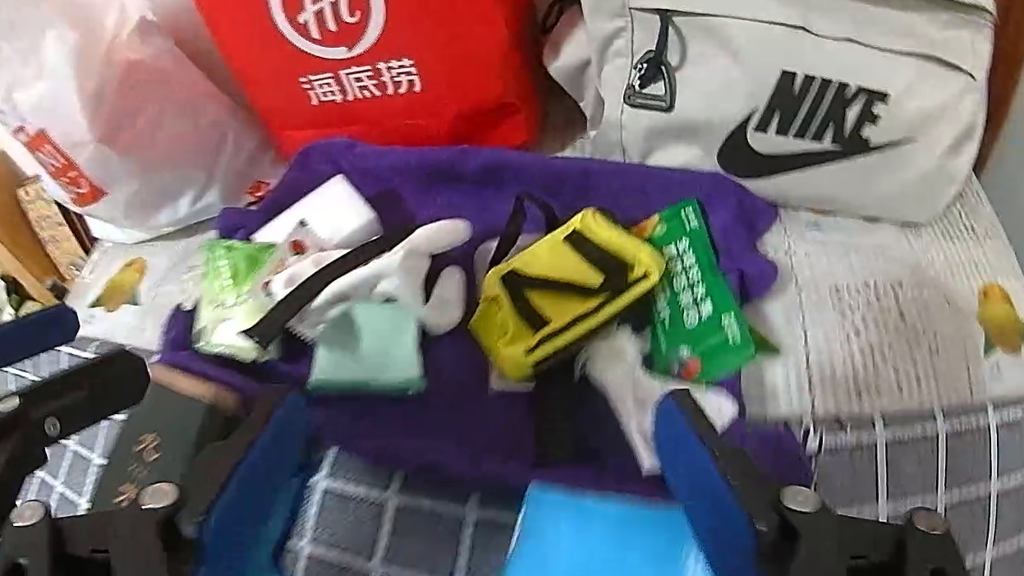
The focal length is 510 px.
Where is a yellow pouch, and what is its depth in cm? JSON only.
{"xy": [567, 285], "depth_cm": 27.2}
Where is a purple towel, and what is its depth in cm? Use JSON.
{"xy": [461, 430], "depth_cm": 25.5}
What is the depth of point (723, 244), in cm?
26.2
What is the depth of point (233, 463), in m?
0.079
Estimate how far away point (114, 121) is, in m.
0.309
